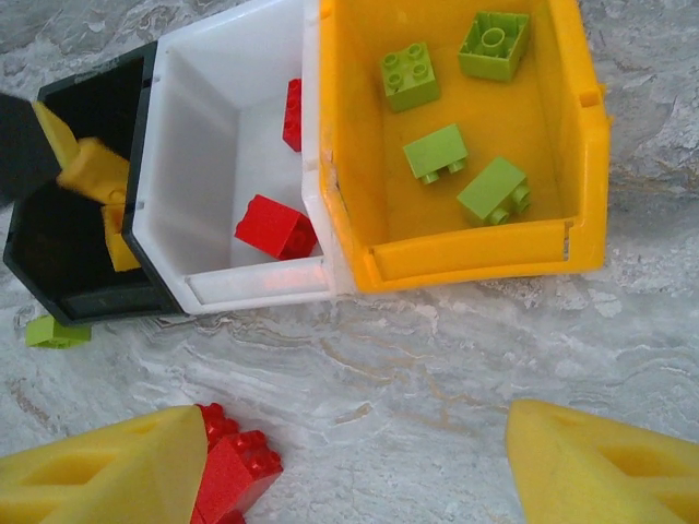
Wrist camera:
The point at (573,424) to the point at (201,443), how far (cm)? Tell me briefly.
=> Roughly 7.6 centimeters in a straight line.
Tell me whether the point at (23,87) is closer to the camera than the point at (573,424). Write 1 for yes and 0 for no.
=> 0
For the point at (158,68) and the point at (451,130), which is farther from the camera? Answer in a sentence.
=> That's the point at (158,68).
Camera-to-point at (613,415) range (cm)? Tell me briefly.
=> 20.1 centimeters or so.
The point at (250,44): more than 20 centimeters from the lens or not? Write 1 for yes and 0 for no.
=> 1
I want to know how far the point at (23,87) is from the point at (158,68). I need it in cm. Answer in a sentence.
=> It's about 34.9 centimeters.
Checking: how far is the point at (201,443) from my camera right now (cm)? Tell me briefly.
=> 9.3 centimeters or so.
